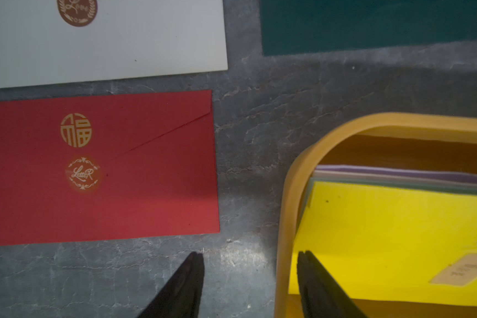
When swapping the red envelope at (101, 170) and the yellow envelope at (402, 240), which object travels toward the right of the frame: the yellow envelope at (402, 240) or the red envelope at (101, 170)?
A. the red envelope B. the yellow envelope
A
From the camera's view, the space between the yellow envelope at (402, 240) and the red envelope at (101, 170) lies on which side of the yellow envelope at (402, 240), left or right?
A. right B. left
B
